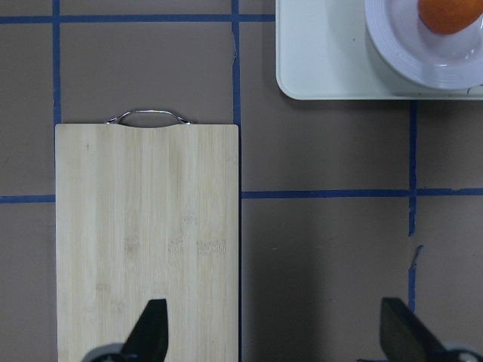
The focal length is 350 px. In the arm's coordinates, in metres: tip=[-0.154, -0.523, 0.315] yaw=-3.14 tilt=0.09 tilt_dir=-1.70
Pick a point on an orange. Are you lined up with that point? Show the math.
Orange: at (447, 16)
Going straight down, the gripper lands at: (250, 219)
Offset right in the image ≈ 0.242 m
Offset up in the image ≈ 0.253 m
Image right, in the arm's axes = (cos(yaw), sin(yaw)) = (cos(-3.14), sin(-3.14)) = (-1.000, -0.002)
Image up, in the arm's axes = (-sin(yaw), cos(yaw)) = (0.002, -1.000)
Move = offset right * image right + offset up * image up = 0.242 * (-1.000, -0.002) + 0.253 * (0.002, -1.000) = (-0.241, -0.253) m
Target = tip + move = (-0.154, -0.523) + (-0.241, -0.253) = (-0.395, -0.776) m
Distance to move = sqrt((-0.241)^2 + (-0.253)^2) = 0.349 m
Lined up (within 0.02 m)? 0.349 >= 0.02, so no
